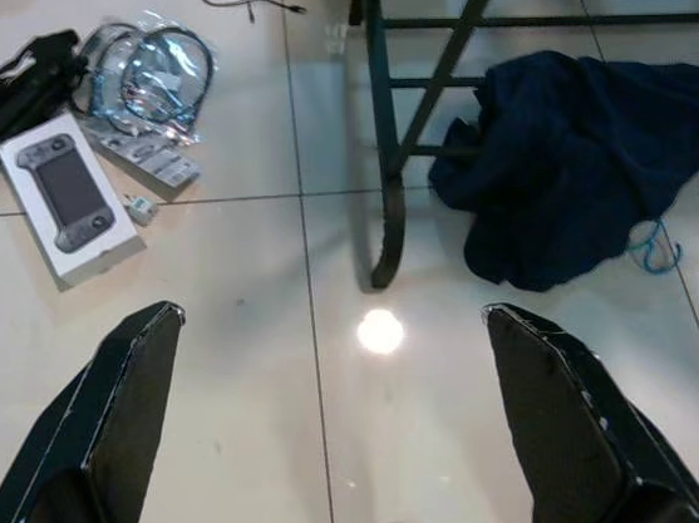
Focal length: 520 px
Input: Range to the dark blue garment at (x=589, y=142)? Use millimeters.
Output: 713
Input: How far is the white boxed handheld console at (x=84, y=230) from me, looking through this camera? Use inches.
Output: 28.7
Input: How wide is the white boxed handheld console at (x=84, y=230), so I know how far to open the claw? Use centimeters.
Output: 12.0
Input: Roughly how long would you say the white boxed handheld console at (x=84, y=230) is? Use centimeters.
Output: 24.5
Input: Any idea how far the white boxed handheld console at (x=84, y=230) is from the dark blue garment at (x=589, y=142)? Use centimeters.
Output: 72.0
